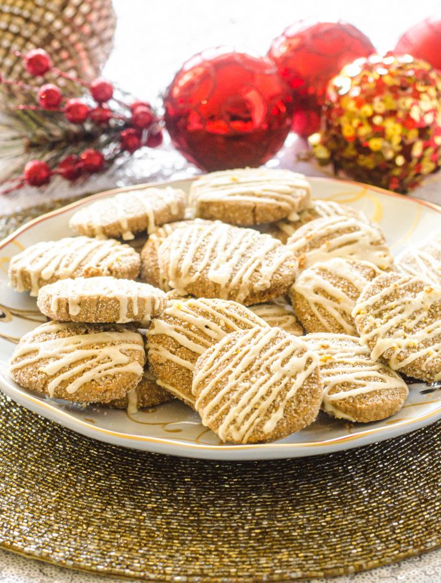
How long is it, the gingersnap cookie at (226,263)? Round it. Spell it out.
Answer: six centimetres
What's the depth of the gingersnap cookie at (226,263) in this frame? Round it. Spell it out.
Answer: forty-two centimetres
